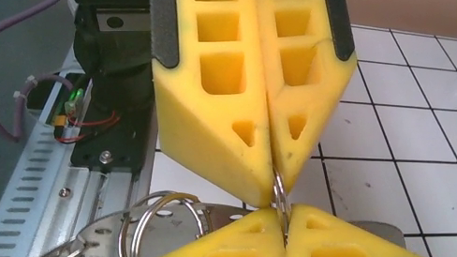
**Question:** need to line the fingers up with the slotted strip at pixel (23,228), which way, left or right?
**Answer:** Left.

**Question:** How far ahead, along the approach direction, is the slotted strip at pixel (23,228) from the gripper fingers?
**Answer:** 16.9 cm.

